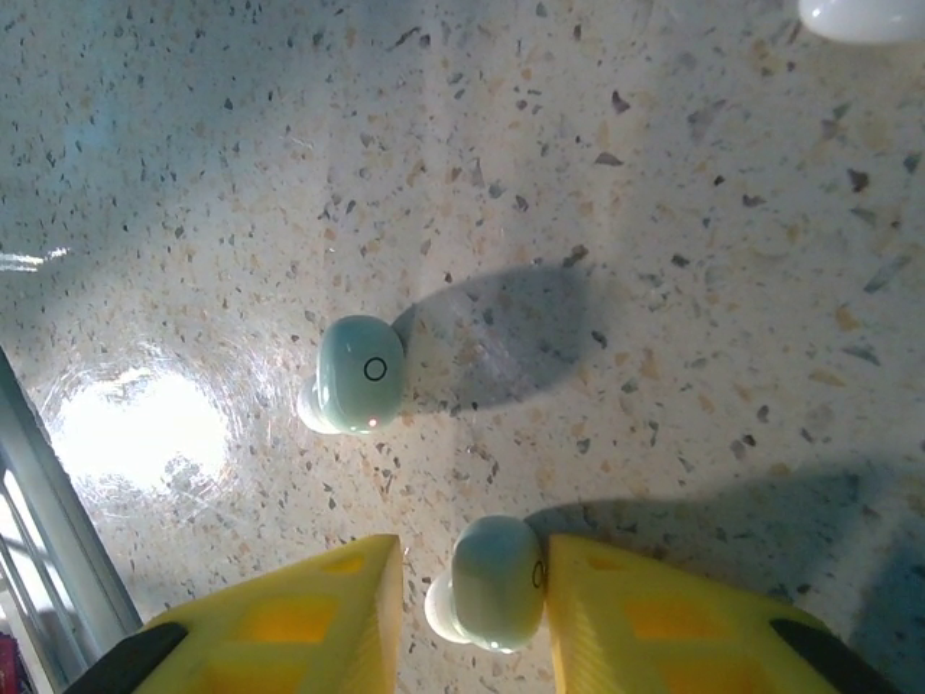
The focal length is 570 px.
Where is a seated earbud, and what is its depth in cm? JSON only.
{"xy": [351, 396], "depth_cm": 9.7}
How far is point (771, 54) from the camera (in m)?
0.068
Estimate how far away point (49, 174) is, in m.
0.171
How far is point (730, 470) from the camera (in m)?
0.077
